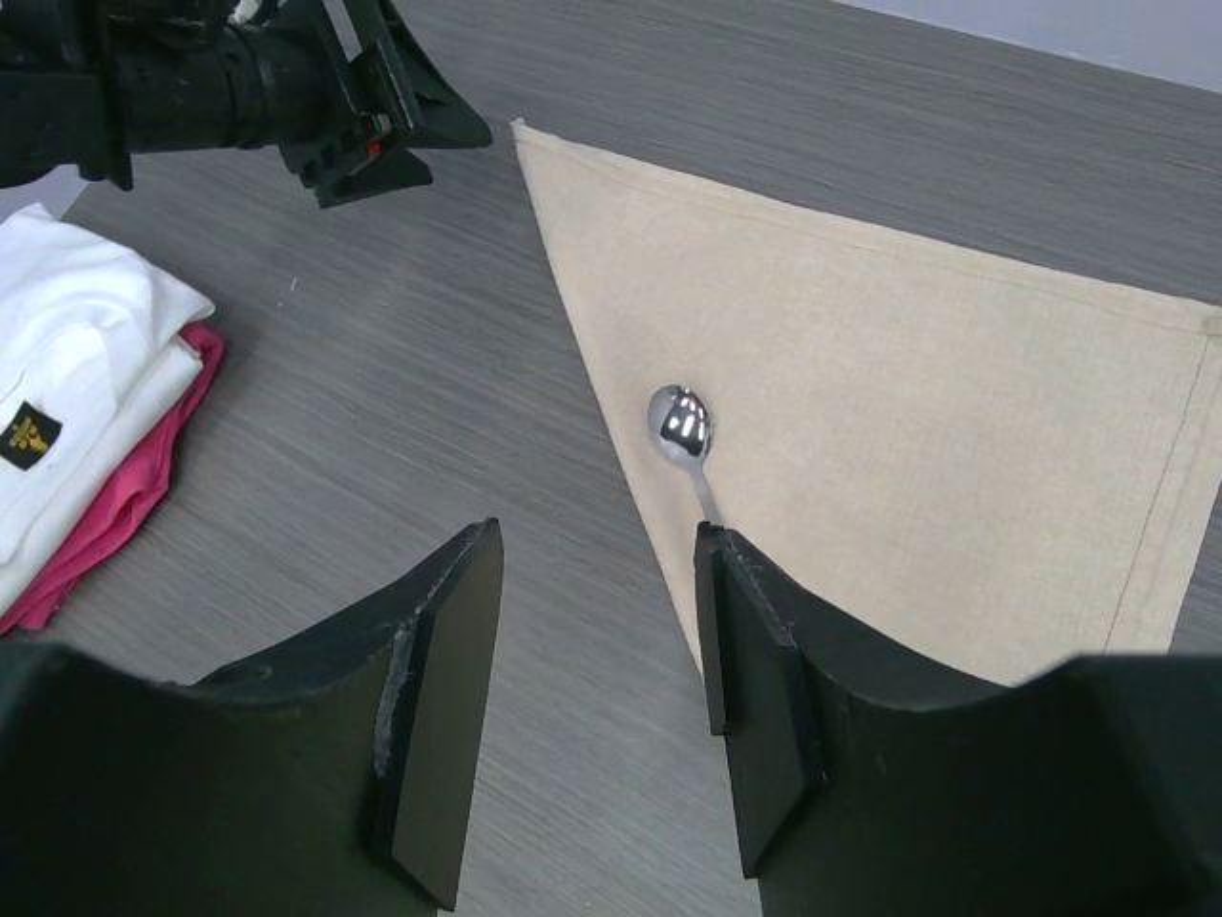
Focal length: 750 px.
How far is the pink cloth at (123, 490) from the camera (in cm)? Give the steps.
Actual size: about 22.0 cm
Edges: (37, 628), (219, 339)
Apparent size = sqrt((219 - 37)^2 + (628 - 339)^2) = 342 px
Distance = focal length * actual size / apparent size = 750 * 22.0 / 342 = 48.2 cm
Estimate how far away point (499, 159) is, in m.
0.547
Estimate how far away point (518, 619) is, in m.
0.431
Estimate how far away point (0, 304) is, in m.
0.512
